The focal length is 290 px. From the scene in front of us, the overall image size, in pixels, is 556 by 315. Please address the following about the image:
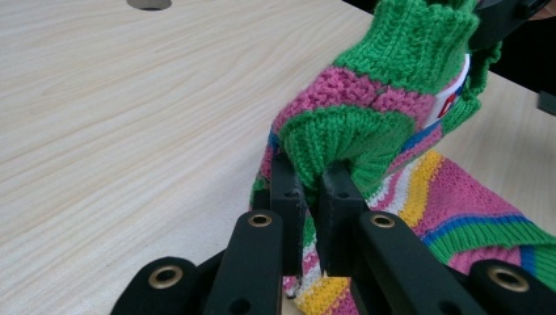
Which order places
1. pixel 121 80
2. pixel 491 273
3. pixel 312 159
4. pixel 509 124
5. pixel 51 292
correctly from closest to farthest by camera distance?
pixel 491 273 → pixel 312 159 → pixel 51 292 → pixel 121 80 → pixel 509 124

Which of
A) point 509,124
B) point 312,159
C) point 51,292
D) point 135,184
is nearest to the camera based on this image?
point 312,159

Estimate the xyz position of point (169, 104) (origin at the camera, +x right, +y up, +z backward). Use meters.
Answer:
(-0.088, 0.043, -0.230)

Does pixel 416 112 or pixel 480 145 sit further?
pixel 480 145

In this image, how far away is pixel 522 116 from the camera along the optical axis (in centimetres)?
31.0

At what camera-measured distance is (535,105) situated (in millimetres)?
329

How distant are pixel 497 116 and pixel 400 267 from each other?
330mm

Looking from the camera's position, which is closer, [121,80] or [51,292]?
[51,292]

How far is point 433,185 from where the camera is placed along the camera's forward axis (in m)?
0.213

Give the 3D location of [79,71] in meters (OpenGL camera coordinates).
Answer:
(-0.167, 0.072, -0.237)

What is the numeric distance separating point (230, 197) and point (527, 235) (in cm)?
19.4

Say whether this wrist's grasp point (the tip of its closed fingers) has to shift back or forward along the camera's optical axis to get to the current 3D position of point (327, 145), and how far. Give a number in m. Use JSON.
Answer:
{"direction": "back", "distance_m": 0.019}

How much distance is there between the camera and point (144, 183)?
0.594 ft

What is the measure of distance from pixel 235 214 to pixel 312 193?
0.305 feet

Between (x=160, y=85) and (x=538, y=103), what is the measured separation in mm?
417

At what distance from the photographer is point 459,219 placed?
0.191 metres

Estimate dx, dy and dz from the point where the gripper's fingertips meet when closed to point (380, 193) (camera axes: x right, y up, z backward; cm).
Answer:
(6.3, -1.8, -8.9)

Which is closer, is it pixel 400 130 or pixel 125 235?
pixel 400 130

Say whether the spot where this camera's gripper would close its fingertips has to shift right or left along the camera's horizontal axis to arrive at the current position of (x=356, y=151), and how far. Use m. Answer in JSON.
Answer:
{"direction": "right", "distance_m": 0.019}

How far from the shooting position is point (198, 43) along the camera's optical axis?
29.5cm

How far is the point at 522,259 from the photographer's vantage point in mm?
179

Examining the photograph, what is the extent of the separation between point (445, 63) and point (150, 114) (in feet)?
0.657

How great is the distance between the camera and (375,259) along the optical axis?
6.0 cm

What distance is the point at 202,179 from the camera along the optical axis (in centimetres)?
19.0

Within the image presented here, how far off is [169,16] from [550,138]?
427 millimetres

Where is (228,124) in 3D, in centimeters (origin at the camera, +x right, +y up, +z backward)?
(-3.9, 2.7, -22.7)

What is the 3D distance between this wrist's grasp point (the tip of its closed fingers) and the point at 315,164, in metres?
0.019
